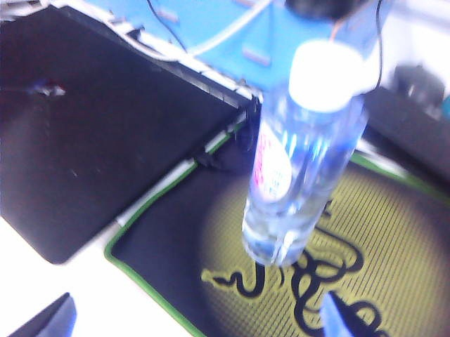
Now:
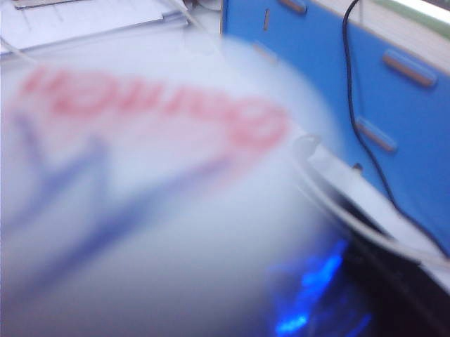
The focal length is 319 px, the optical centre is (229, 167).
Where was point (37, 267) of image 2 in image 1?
out of view
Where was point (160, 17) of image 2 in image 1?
out of view
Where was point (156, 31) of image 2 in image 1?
out of view
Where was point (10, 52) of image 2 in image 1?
out of view
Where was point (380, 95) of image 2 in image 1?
out of view
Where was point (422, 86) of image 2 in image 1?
out of view
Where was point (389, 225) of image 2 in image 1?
[184, 60]
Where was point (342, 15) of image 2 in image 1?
out of view
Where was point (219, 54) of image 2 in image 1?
out of view
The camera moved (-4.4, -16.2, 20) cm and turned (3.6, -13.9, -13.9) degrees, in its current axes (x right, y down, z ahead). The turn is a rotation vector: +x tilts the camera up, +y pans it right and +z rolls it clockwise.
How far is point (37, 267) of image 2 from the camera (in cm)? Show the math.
Match in image 1: out of view, so can't triangulate
Depth by eye: about 20.7 cm
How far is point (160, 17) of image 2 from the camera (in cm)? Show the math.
Match in image 1: out of view, so can't triangulate
Depth by eye: about 47.1 cm
